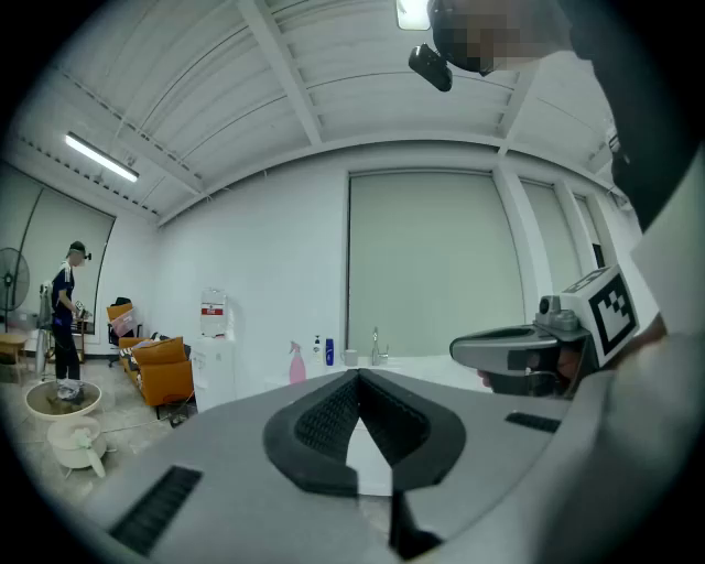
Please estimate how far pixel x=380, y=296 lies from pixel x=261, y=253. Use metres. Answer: 1.119 metres
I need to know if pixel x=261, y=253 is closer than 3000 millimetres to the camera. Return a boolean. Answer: True
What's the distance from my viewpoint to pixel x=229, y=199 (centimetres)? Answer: Maybe 172.5 centimetres.
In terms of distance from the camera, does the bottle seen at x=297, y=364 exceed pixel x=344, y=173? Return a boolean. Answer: False
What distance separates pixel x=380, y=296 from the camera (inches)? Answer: Around 50.0 inches.
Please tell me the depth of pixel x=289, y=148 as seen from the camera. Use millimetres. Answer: Somewhere near 1373 millimetres.
